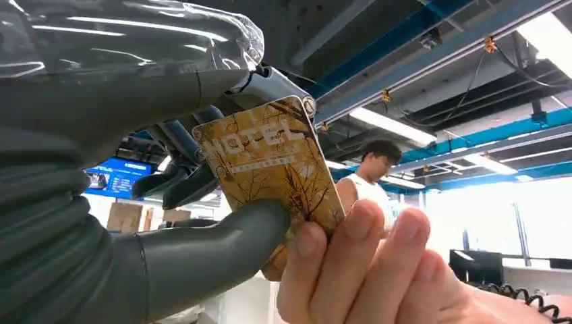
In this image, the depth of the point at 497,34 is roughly 197 cm.
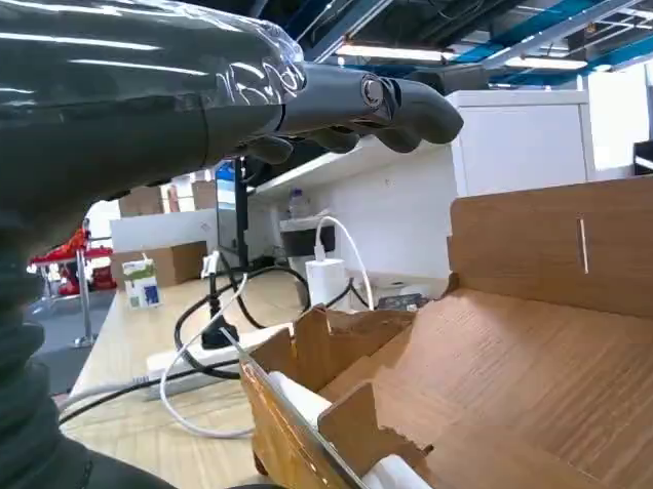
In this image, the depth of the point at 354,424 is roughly 17 cm.
